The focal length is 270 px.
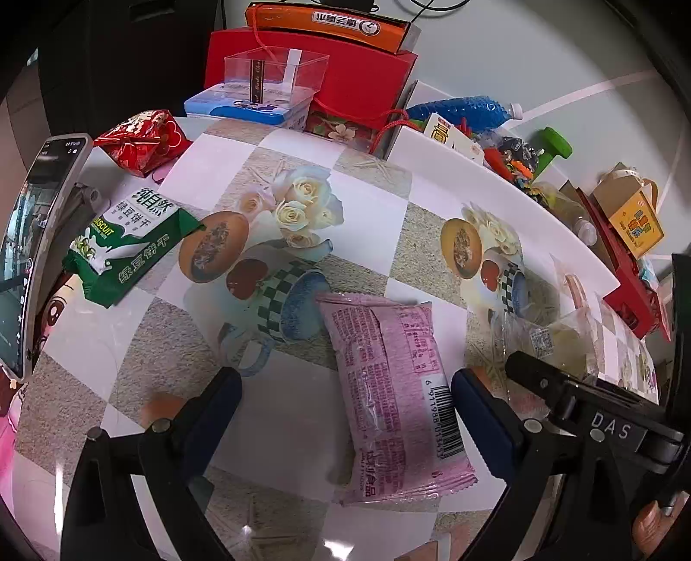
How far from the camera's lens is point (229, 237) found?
5.81 inches

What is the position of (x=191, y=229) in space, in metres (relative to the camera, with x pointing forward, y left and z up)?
(0.138, 0.092, 0.041)

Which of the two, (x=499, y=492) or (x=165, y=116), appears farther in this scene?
(x=165, y=116)

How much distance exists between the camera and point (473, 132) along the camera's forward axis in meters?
0.364

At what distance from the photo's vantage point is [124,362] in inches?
3.92

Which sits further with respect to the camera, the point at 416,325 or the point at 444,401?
the point at 416,325

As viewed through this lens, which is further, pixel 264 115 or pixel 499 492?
pixel 264 115

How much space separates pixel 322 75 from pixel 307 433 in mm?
383

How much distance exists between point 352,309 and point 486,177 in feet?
0.674

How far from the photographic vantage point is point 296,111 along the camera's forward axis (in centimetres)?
25.9

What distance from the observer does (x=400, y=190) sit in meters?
0.189

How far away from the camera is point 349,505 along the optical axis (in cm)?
9.9

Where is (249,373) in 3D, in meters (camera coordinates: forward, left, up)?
(0.118, 0.045, -0.036)

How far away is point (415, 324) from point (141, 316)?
0.145 meters

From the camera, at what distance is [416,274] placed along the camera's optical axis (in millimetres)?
168

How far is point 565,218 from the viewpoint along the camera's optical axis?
12.92 inches

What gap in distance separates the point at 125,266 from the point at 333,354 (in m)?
0.121

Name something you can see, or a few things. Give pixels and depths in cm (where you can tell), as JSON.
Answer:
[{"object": "green biscuit packet", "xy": [125, 250], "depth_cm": 9.9}, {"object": "red foil packet", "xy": [138, 140]}, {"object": "phone", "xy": [39, 241]}, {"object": "clear box", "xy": [276, 73]}, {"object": "patterned tablecloth", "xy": [367, 215], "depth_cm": 17.4}, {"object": "pink snack packet", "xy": [388, 388]}]
